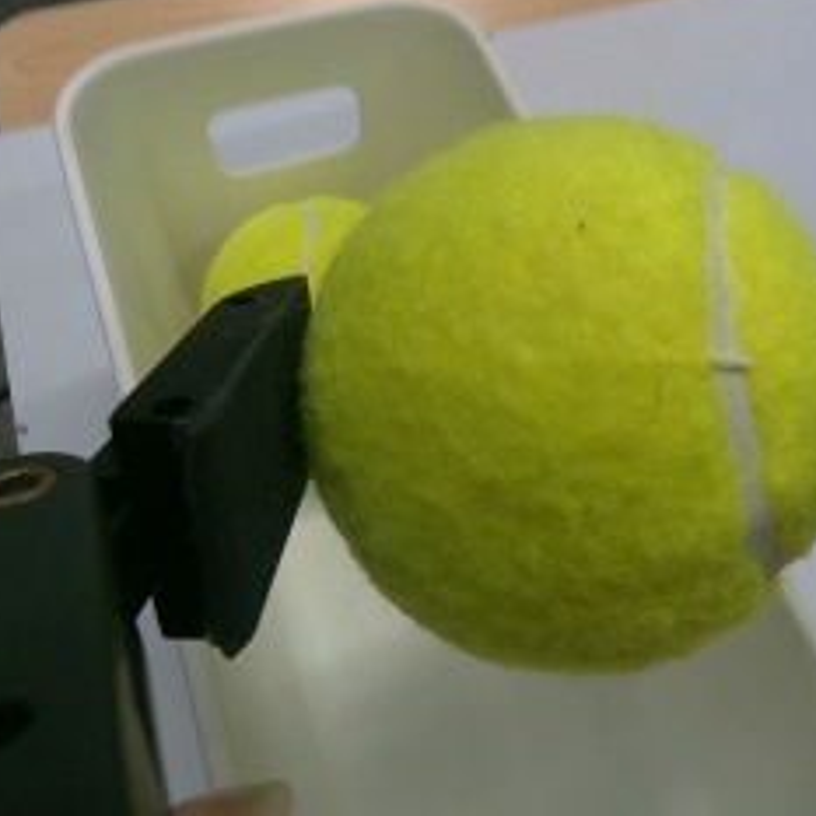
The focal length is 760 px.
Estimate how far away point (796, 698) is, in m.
0.135
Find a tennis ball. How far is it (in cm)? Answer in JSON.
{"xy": [583, 362], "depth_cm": 6.2}
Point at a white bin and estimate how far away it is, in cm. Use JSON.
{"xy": [351, 709], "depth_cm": 19.7}
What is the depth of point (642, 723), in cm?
19.4
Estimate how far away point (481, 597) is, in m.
0.068
